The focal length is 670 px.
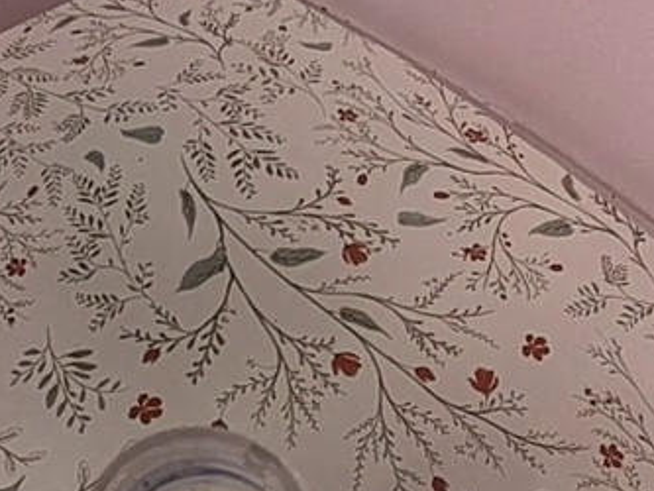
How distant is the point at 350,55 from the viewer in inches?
20.72

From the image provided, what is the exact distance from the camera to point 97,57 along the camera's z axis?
20.15 inches

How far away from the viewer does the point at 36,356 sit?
0.33 meters

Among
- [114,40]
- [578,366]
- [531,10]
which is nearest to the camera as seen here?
[578,366]

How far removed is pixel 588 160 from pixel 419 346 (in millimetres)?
218

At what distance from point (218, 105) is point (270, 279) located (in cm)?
16.2

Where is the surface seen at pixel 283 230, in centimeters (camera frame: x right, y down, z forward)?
(-2.6, -0.9, 40.1)

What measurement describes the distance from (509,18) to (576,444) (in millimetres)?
299

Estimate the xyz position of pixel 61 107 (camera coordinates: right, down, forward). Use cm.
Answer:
(-19.6, -10.7, 46.9)

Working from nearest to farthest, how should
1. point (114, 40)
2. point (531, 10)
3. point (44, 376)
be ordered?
point (44, 376) → point (531, 10) → point (114, 40)

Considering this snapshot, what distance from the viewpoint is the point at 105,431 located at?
30.9cm

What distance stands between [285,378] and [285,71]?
0.863 feet

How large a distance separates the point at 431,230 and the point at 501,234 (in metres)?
0.05

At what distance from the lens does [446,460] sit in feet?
1.03

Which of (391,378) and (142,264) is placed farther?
(142,264)

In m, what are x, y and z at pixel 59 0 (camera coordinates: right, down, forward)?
(-0.268, -0.258, 0.624)

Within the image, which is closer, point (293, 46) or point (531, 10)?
point (531, 10)

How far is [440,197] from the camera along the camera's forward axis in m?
0.43

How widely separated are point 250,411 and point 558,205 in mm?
250

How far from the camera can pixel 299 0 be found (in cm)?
61.3

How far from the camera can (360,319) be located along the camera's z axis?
1.195 feet

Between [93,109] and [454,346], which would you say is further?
[93,109]

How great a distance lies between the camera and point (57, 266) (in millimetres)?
372
